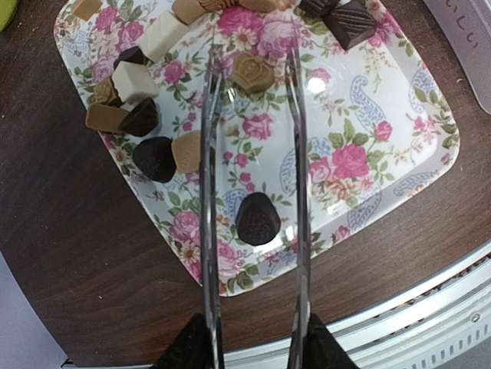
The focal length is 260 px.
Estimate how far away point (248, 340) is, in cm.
21.3
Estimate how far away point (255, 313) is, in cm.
20.4
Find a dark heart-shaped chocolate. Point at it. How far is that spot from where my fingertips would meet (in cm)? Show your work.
Where the fingertips would meet: pixel (254, 325), depth ≈ 9.3 cm
Dark heart-shaped chocolate: pixel (258, 221), depth ≈ 16.2 cm
Ahead = object depth − fingertip depth = 16.2 − 9.3 = 6.9 cm
Right of the fingertips ≈ 0.3 cm
Down from the fingertips ≈ -3.5 cm
Straight-line distance = √(ahead² + right² + down²) = √(6.9² + 0.3² + (-3.5)²) = 7.7 cm
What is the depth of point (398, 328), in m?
0.186
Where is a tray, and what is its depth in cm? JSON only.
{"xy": [384, 138], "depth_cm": 15.2}
